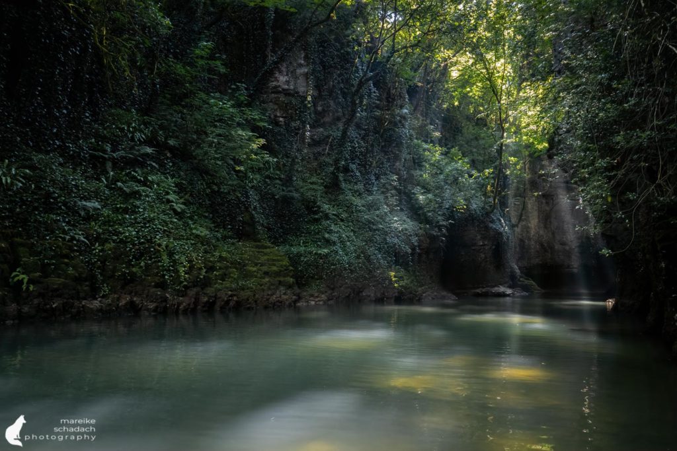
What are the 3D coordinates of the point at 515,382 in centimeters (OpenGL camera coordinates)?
(223, -198, -594)

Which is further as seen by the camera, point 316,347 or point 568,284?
point 568,284

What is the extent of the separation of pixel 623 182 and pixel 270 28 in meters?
15.3

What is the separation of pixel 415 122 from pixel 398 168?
14.5 ft

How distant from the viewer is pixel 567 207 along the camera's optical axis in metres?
32.5

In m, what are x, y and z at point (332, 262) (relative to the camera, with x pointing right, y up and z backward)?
(-0.22, -1.45, -18.45)

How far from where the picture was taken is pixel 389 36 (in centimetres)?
2053

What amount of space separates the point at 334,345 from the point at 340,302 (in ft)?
31.7

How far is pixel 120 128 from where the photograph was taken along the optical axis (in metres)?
14.0

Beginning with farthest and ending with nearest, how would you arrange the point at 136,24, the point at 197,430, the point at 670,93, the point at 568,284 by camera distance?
1. the point at 568,284
2. the point at 136,24
3. the point at 670,93
4. the point at 197,430

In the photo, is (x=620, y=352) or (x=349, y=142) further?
(x=349, y=142)

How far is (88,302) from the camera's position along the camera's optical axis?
10.7 m

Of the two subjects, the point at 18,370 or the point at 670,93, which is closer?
the point at 18,370

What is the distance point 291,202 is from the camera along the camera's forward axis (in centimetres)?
1895

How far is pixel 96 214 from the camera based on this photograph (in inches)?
452

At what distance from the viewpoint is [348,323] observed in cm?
1192

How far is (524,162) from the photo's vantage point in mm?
32719

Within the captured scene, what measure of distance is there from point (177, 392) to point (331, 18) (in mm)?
18804

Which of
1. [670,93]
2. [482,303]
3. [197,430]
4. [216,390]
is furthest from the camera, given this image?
[482,303]

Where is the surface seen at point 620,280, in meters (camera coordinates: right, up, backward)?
(10.22, -1.99, -17.06)

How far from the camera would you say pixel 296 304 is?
16.1m

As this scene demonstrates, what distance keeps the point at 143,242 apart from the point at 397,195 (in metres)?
14.3

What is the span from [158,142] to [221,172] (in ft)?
7.08
